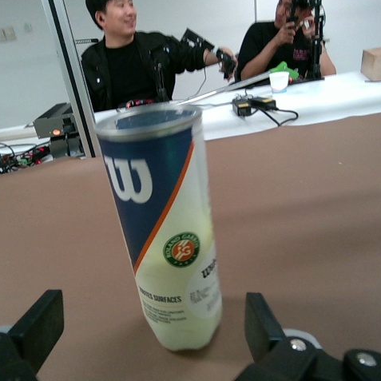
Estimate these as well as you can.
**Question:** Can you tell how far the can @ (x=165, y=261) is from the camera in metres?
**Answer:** 0.227 m

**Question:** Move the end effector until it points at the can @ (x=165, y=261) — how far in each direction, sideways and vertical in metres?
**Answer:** right: 0.004 m / up: 0.006 m

